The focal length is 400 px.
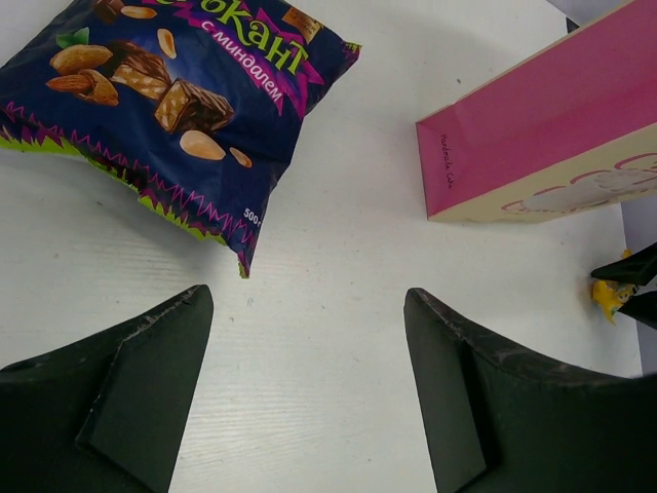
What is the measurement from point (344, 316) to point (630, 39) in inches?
11.45

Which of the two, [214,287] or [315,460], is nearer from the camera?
[214,287]

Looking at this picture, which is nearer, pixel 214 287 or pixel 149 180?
pixel 149 180

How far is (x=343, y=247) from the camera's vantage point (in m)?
0.369

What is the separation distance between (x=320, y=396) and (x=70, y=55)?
291 millimetres

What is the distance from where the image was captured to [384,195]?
403 mm

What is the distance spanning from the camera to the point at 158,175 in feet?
0.727

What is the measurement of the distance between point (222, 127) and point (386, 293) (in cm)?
21.7

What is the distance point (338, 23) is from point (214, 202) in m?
0.274

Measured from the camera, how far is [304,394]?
1.078 ft

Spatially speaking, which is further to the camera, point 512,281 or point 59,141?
point 512,281

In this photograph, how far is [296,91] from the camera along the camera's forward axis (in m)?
0.287

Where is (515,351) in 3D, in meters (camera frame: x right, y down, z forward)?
(0.041, 0.022, 0.085)

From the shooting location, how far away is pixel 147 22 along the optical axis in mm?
235

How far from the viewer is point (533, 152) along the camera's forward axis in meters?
0.326

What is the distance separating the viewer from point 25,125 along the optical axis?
216 millimetres

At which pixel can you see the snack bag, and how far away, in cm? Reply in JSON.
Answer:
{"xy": [176, 92], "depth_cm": 23.8}

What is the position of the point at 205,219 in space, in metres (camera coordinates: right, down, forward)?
(-0.067, -0.018, 0.234)
